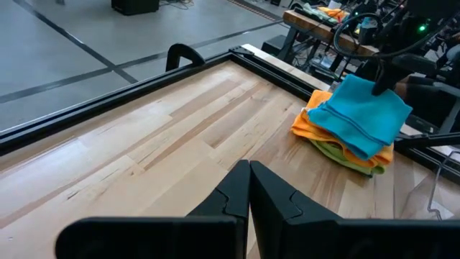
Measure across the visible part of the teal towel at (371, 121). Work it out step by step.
Physical size: about 13.4 cm
Edge pixels: (334, 93), (394, 138)
Size in the image = sqrt((394 - 334)^2 + (138 - 93)^2) = 75 px
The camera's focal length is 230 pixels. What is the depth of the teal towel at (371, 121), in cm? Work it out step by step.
Distance from the camera = focal length * physical size / size in the image = 230 * 13.4 / 75 = 41.1 cm
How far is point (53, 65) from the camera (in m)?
1.910
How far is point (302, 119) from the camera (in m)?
0.497
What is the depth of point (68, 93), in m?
1.711
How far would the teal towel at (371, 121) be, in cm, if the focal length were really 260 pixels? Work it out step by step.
Distance from the camera = focal length * physical size / size in the image = 260 * 13.4 / 75 = 46.5 cm
